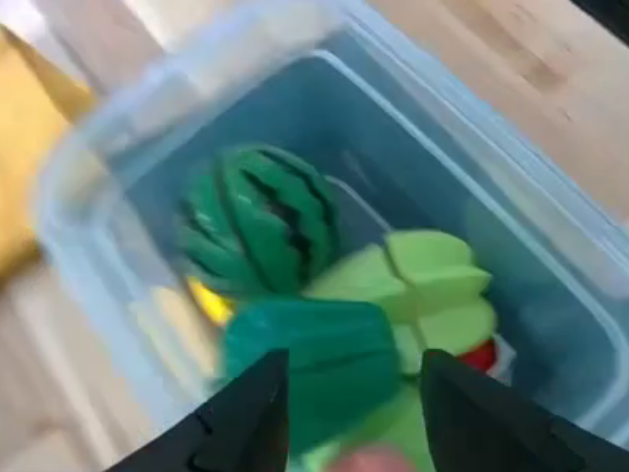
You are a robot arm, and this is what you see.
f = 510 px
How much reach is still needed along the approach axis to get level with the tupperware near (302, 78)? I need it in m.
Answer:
0.109 m.
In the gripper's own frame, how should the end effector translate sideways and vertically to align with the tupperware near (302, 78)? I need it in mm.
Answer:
Left by 16 mm, then up by 64 mm.
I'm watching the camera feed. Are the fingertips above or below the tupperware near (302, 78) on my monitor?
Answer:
Below.
